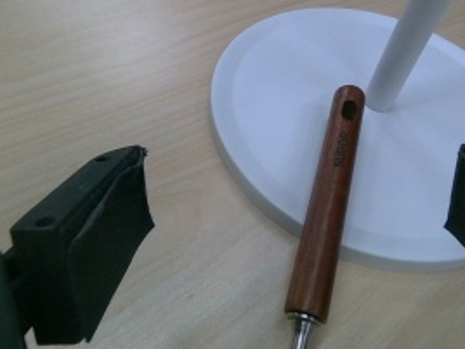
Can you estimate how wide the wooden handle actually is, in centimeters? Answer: Around 1.7 centimetres, I'd say.
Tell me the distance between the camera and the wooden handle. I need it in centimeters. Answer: It's 17.3 centimetres away.
